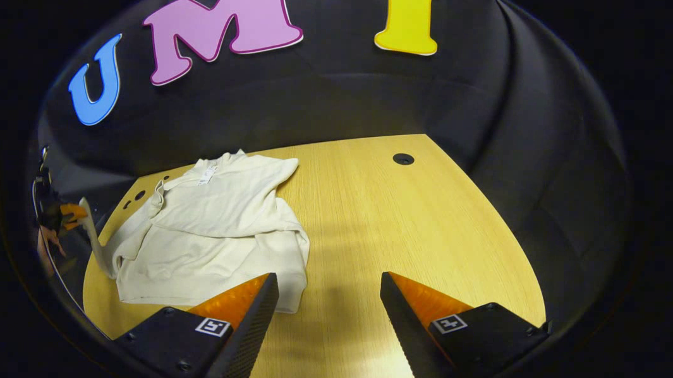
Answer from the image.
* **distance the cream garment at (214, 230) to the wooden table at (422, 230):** 38 centimetres.
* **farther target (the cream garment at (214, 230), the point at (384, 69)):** The point at (384, 69).
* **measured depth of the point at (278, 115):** 47 centimetres.
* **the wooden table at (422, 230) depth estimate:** 31 centimetres.
